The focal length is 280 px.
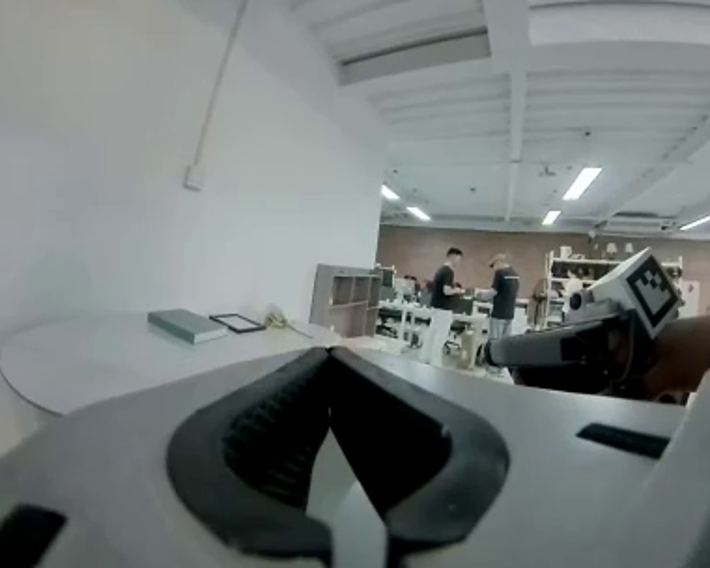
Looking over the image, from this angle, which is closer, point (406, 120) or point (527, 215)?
point (406, 120)

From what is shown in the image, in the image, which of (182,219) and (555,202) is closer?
(182,219)

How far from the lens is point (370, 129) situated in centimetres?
241.9

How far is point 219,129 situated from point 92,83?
0.588m

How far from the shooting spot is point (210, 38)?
2.826 feet

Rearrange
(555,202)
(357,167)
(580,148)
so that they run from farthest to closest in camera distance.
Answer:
1. (555,202)
2. (580,148)
3. (357,167)

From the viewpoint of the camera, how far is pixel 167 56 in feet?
2.428

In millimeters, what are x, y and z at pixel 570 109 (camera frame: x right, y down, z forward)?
(2062, -1463, 1946)

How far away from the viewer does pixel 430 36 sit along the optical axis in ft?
4.671

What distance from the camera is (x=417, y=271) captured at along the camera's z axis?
5.921 meters

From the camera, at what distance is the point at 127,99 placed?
68.2 cm

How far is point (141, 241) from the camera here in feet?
2.933

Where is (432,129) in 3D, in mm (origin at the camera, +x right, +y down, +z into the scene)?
(920, -1697, 2817)

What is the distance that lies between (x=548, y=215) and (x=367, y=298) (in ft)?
13.425

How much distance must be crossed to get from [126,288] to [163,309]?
0.615 ft

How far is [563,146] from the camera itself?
2.669 meters

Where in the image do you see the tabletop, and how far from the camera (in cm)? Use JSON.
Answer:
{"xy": [120, 363], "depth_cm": 59.2}

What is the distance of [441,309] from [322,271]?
2761mm
